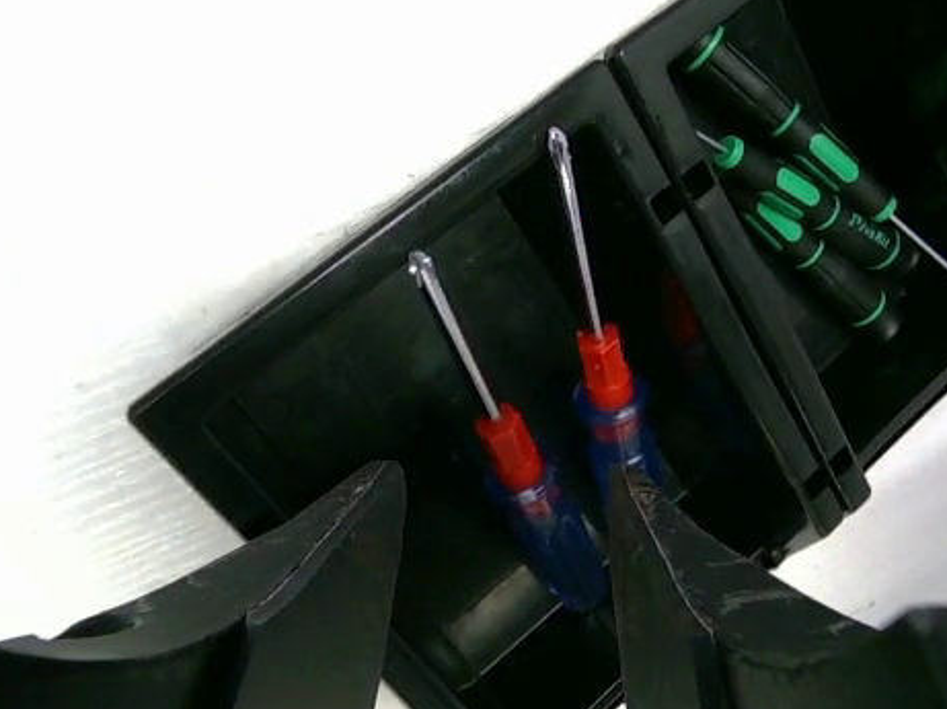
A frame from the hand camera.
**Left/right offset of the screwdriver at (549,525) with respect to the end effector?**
Roughly 10mm right for the screwdriver at (549,525).

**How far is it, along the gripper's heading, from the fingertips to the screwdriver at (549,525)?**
Approximately 35mm.

